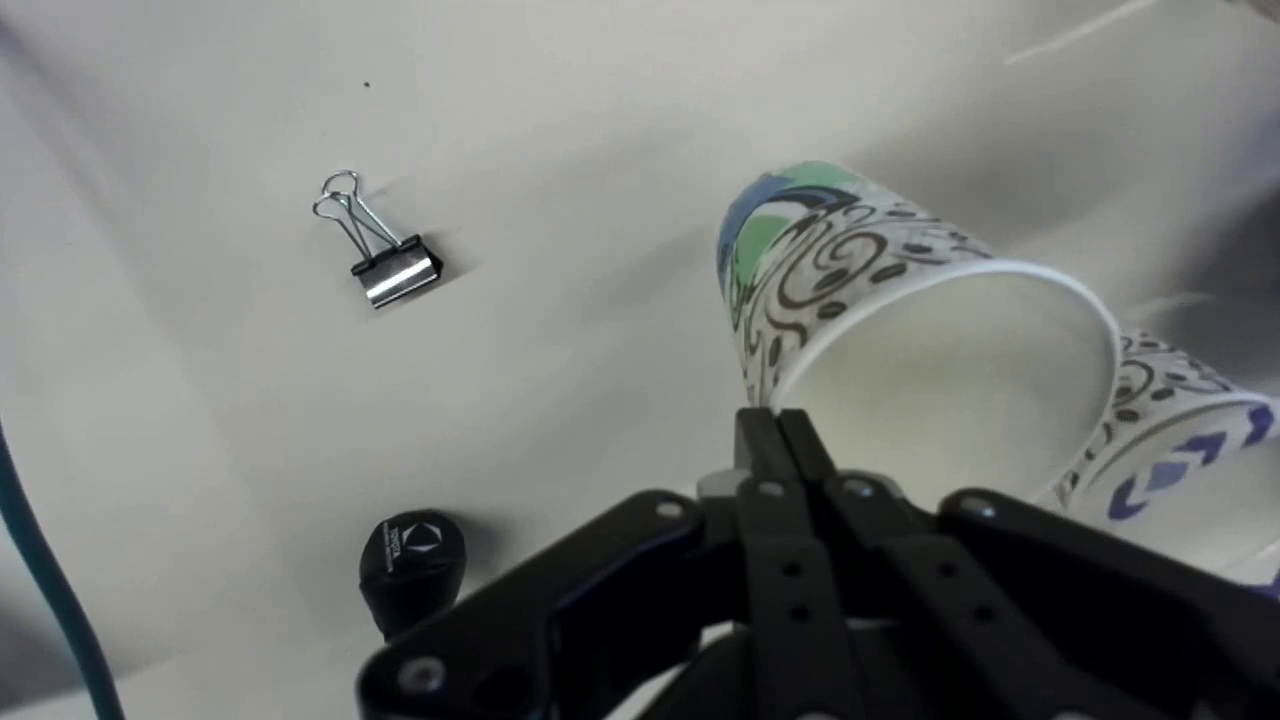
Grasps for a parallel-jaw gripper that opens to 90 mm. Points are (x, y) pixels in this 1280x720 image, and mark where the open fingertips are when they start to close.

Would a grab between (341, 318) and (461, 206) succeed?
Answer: Yes

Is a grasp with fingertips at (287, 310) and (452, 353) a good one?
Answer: No

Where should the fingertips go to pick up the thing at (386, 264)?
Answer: [[331, 232], [461, 282]]

